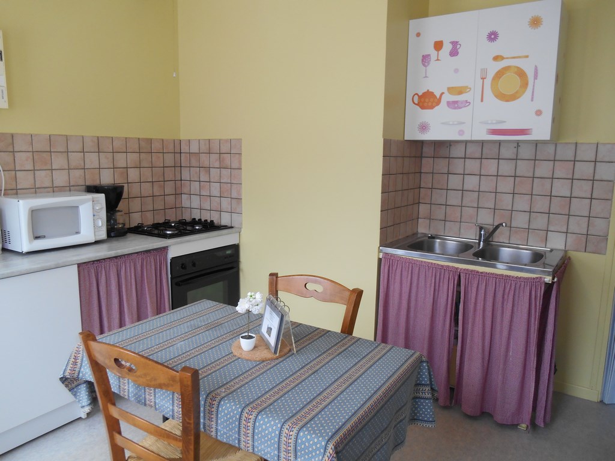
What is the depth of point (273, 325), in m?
1.501
